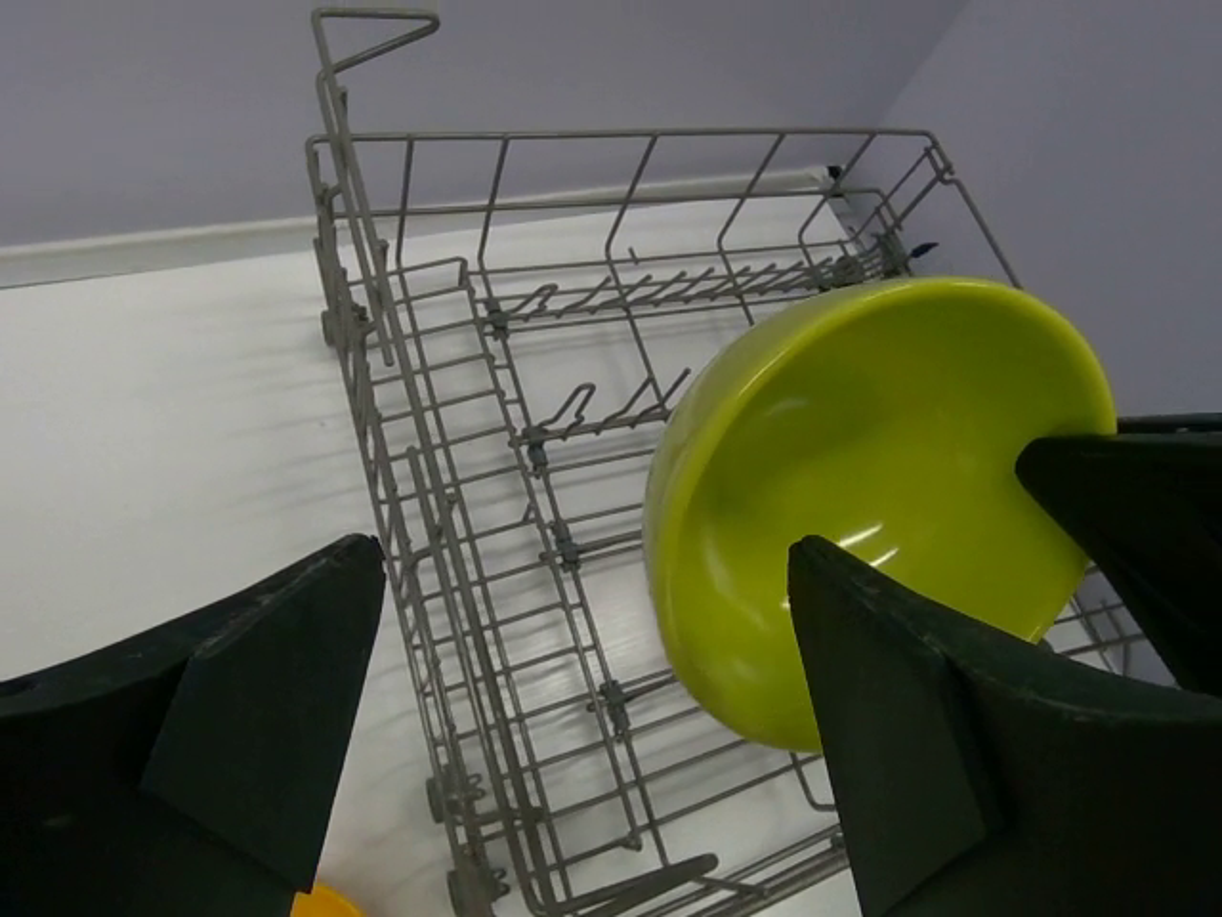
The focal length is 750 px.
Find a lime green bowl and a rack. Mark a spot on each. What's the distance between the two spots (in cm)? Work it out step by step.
Lime green bowl: pixel (867, 421), depth ≈ 19.3 cm
Rack: pixel (520, 333), depth ≈ 58.5 cm
Offset across the image ≈ 16.9 cm
Depth offset = 58.5 − 19.3 = 39.2 cm
Distance = √(offset across the image² + depth offset²) = √(16.9² + 39.2²) = 42.7 cm
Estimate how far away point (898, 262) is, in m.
0.658
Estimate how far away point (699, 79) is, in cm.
61.7
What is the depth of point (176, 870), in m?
0.081
